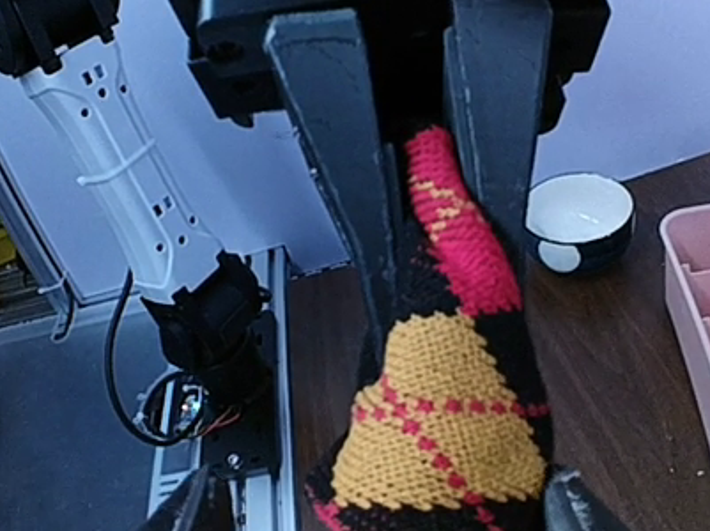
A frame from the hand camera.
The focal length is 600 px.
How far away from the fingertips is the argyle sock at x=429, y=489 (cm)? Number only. 2.4
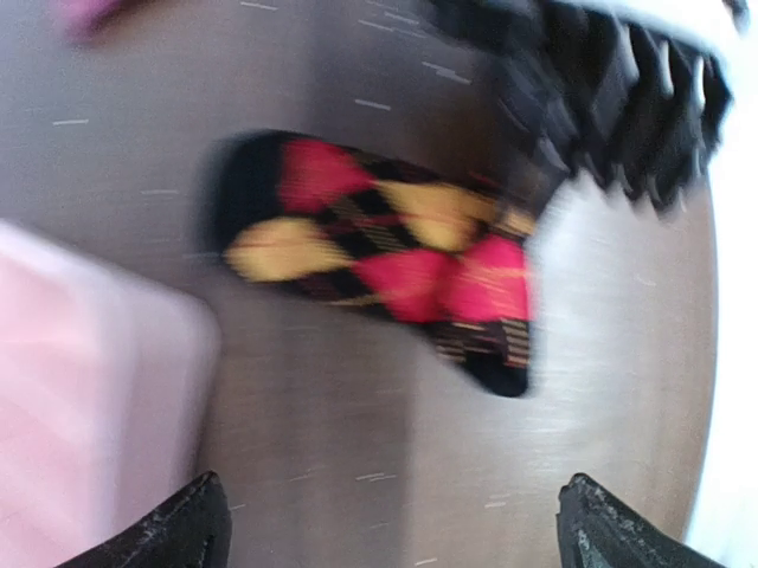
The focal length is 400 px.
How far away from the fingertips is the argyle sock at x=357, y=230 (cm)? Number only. 11.7
